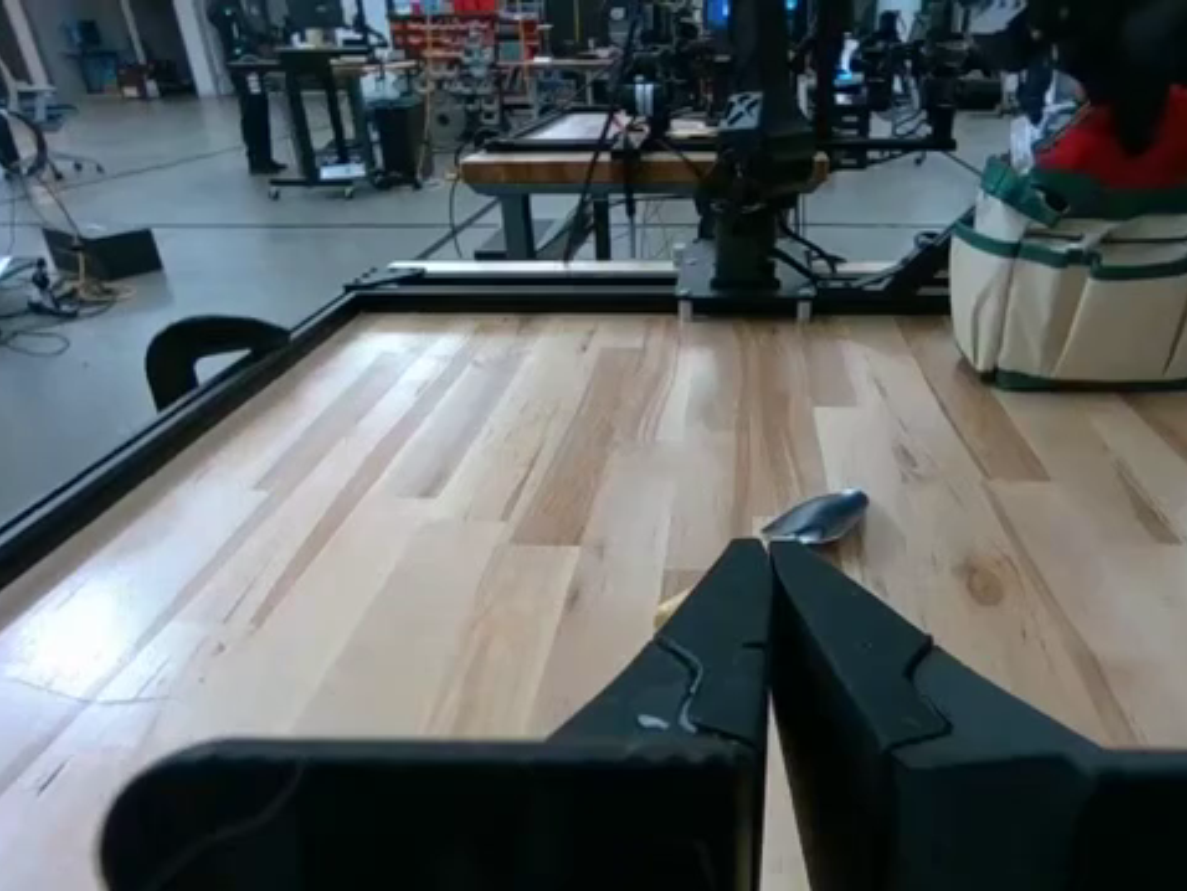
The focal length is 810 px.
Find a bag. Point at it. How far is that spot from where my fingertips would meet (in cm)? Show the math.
Where the fingertips would meet: at (773, 596), depth ~ 11.0 cm
Bag: at (1108, 276), depth ~ 52.8 cm
Forward = object depth - fingertip depth = 52.8 - 11.0 = 41.8 cm
Right of the fingertips ~ 26.1 cm
Down from the fingertips ~ -13.7 cm
Total distance = sqrt(forward**2 + right**2 + down**2) = sqrt(41.8**2 + 26.1**2 + (-13.7)**2) = 51.1 cm
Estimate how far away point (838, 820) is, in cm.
7.3
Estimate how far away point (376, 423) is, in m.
0.554
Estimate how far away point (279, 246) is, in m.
3.578
